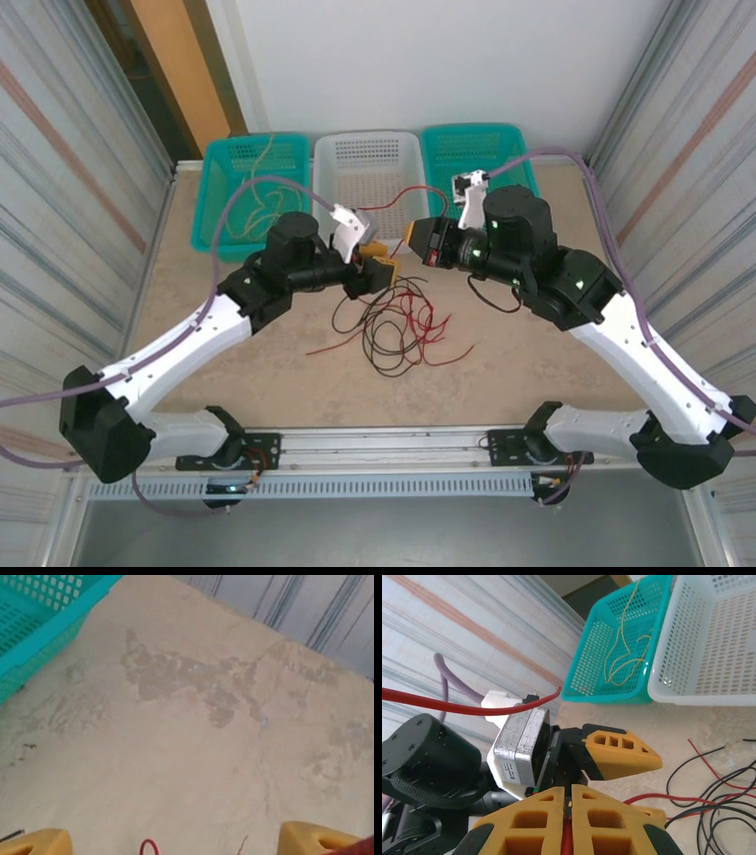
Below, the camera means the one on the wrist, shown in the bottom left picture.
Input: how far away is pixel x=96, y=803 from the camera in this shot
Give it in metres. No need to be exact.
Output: 0.41 metres.
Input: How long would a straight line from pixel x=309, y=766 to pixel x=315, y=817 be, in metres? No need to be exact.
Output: 0.06 metres.
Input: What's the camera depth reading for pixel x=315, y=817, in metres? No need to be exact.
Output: 0.47 metres.
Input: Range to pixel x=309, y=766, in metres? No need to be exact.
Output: 0.51 metres.
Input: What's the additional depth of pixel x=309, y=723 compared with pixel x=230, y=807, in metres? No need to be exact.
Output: 0.10 metres.
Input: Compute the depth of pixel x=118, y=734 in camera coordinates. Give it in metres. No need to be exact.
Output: 0.47 metres.
